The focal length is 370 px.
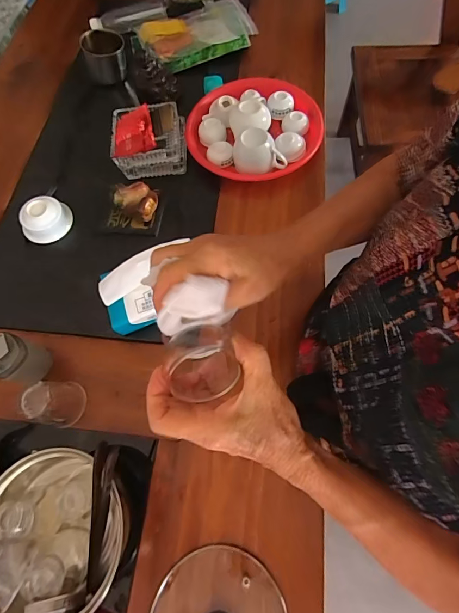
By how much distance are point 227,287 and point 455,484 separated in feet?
0.628

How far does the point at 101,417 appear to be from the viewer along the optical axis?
21.20 inches

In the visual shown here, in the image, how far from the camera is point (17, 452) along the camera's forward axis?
609mm

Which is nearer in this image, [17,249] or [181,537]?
[181,537]

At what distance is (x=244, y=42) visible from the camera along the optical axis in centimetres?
72.7

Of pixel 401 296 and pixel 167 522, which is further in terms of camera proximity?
pixel 167 522

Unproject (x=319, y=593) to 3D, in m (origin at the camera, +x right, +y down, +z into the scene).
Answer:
(0.102, 0.311, 0.459)

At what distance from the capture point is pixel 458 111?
0.267 meters

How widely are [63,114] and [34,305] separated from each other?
403mm

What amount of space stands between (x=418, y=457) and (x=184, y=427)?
162 mm

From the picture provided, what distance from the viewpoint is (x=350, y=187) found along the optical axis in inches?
14.13

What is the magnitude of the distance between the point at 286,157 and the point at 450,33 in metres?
1.048

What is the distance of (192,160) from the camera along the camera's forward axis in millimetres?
631

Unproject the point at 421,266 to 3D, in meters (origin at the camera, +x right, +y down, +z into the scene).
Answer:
(0.136, -0.030, 0.253)

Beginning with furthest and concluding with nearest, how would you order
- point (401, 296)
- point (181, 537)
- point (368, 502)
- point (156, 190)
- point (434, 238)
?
point (156, 190) > point (181, 537) > point (368, 502) > point (401, 296) > point (434, 238)

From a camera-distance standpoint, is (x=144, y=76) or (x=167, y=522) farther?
(x=144, y=76)

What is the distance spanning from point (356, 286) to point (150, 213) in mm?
418

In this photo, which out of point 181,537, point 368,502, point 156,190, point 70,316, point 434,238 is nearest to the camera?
point 434,238

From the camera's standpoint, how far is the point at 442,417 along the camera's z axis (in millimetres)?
239

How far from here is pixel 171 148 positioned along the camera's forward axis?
24.42 inches

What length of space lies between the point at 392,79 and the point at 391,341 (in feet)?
4.318

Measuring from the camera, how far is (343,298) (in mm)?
355

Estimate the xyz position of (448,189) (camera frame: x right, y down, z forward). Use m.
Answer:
(0.159, -0.087, 0.251)
